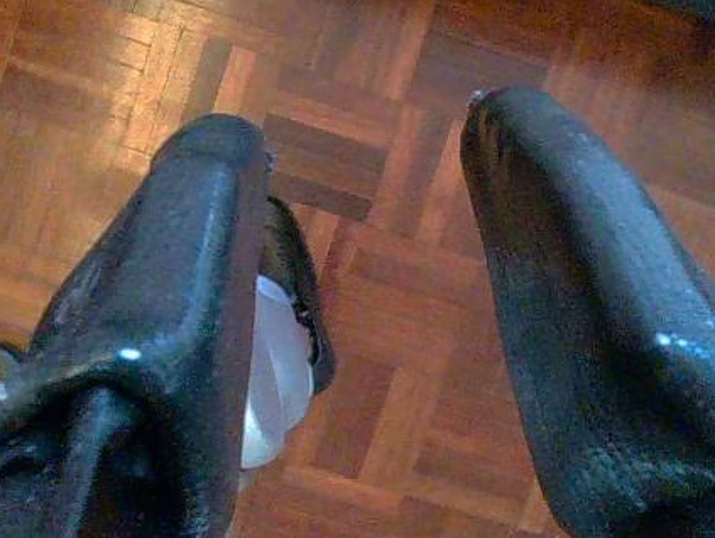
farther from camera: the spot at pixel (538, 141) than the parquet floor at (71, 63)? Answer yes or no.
no

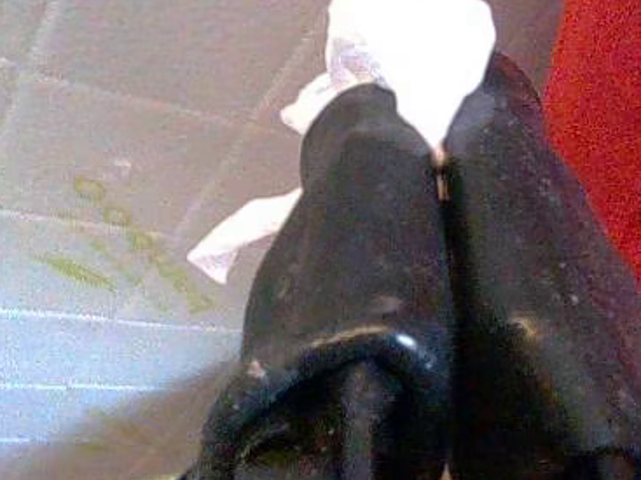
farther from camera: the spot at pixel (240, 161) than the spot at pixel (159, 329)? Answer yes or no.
no

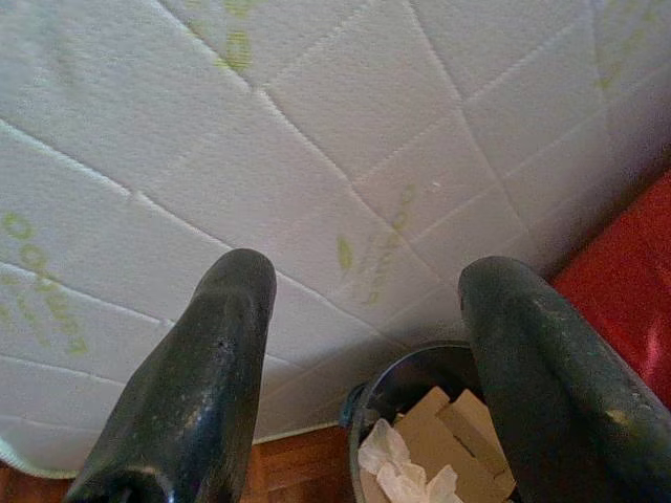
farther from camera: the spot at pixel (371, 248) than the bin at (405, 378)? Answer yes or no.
no

